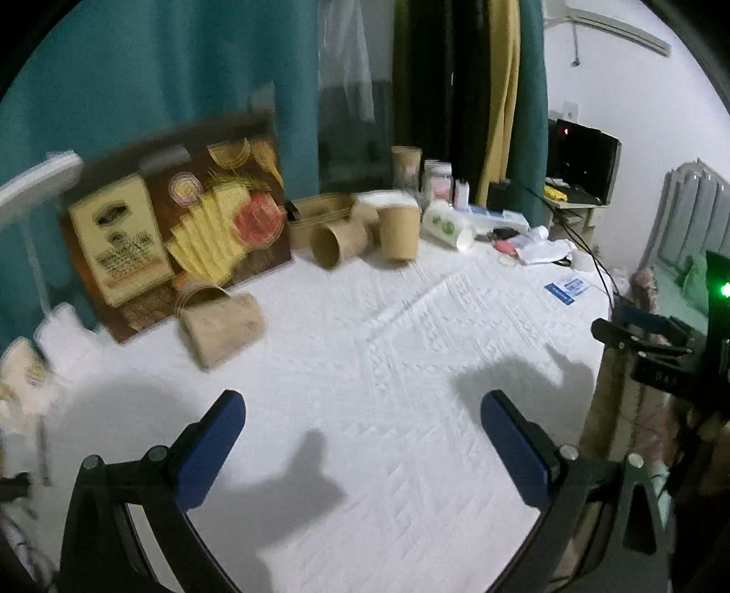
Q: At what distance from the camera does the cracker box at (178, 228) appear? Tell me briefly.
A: Roughly 12.0 inches from the viewpoint.
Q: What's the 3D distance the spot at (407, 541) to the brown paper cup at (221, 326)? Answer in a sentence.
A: That's roughly 10.3 inches.
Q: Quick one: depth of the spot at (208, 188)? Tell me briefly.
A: Roughly 12.1 inches.
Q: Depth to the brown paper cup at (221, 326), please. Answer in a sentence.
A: It's 10.4 inches away.
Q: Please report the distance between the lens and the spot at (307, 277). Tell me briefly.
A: Roughly 16.8 inches.
